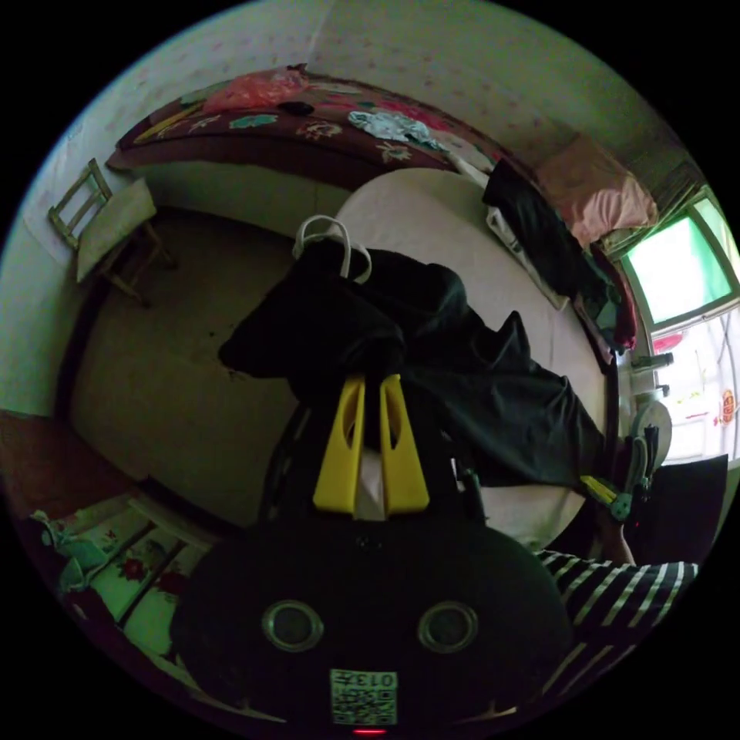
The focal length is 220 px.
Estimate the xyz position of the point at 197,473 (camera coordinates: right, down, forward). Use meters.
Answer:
(-1.128, 0.623, 1.026)

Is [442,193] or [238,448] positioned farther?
[238,448]

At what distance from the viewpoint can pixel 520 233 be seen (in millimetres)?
502

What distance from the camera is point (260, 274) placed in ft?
4.329

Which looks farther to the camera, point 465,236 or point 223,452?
point 223,452

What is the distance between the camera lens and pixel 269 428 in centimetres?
120.3

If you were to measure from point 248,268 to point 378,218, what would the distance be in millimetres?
1316

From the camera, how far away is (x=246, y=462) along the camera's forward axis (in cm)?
113.3

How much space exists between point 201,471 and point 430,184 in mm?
1849

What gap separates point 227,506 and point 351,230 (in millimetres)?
1581

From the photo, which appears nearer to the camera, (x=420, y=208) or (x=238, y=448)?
(x=420, y=208)

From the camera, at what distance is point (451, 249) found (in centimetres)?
49.6

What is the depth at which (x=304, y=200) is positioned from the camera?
892 millimetres

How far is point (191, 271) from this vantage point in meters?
1.171

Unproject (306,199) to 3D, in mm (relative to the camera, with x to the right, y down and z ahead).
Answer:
(-356, -918, 879)

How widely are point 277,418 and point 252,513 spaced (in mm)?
652

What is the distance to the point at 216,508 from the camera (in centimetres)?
102.2

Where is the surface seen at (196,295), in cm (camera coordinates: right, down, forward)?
(-126.7, -56.8, 117.1)

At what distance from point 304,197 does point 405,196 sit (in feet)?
2.368

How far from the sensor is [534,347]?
0.543 metres

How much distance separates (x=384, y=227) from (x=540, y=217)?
594 millimetres
